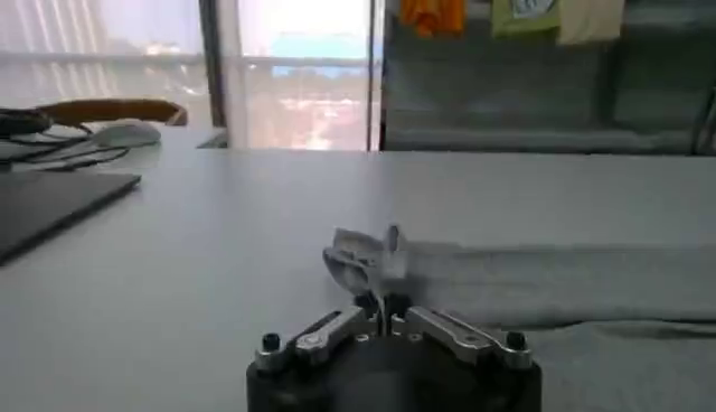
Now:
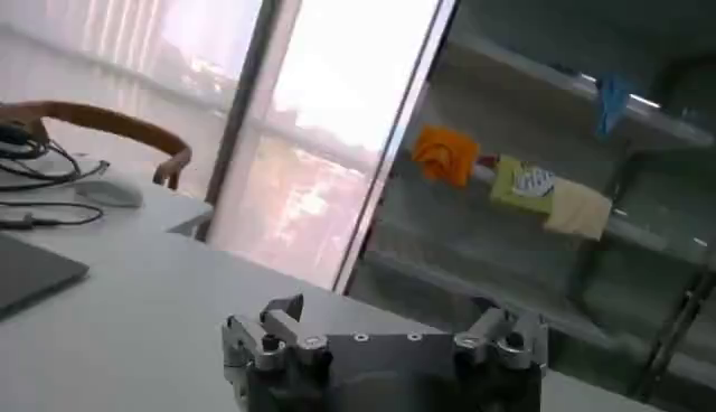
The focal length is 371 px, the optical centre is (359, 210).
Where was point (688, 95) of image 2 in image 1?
out of view
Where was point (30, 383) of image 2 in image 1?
[135, 242]
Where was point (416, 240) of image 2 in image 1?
[431, 115]
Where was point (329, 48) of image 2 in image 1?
out of view
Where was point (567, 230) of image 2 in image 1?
[582, 39]
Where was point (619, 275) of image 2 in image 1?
[648, 74]
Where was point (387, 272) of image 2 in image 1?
hidden
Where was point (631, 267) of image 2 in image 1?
[660, 59]
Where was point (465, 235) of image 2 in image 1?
[479, 94]
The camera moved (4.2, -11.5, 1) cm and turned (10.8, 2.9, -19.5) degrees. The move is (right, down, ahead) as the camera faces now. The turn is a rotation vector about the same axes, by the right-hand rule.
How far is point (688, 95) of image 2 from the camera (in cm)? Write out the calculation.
Match in image 1: out of view, so can't triangulate
Depth by eye ≈ 144.6 cm
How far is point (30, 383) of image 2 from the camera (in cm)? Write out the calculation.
Match in image 1: (135, 242)
Lens distortion: small
With the camera's turn undone = (135, 242) rotated by (-10.8, -2.9, 19.5) degrees = (95, 230)
Disparity in y = 230 − 383 = -153 px
Pixels from centre = 230 − 210 = 20 px
Depth = (focal length × move down − pixels from centre × move ahead) / disparity = (371 × (-11.5) − 20 × 1) / (-153) = (-4266.5 − 20) / (-153) = -4286.5 / (-153) = 28.0 cm
